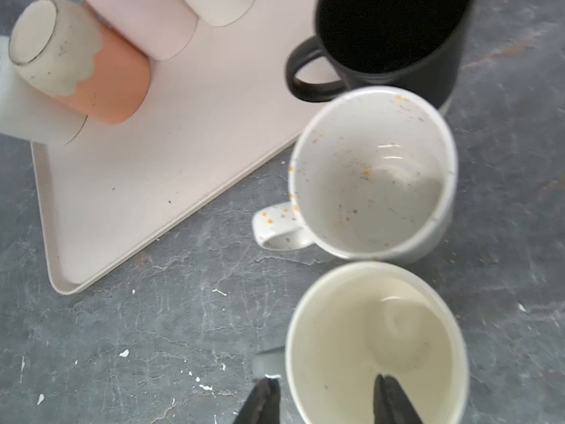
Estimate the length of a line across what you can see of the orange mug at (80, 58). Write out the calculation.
Real size ~ 8.3 cm
Edges: (58, 100), (100, 22)
Size in the image = sqrt((100 - 58)**2 + (100 - 22)**2) = 89 px
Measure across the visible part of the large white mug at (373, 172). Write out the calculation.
Real size ~ 9.0 cm
Edges: (291, 163), (456, 183)
Size in the image = sqrt((456 - 291)**2 + (183 - 163)**2) = 166 px
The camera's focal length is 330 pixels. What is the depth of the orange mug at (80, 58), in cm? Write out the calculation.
Distance from the camera = focal length * real size / size in the image = 330 * 8.3 / 89 = 30.8 cm
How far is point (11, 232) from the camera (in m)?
0.414
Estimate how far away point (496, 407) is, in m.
0.212
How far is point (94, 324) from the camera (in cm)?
33.9
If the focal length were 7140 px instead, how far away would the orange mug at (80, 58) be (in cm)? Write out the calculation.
Distance from the camera = focal length * real size / size in the image = 7140 * 8.3 / 89 = 665.9 cm
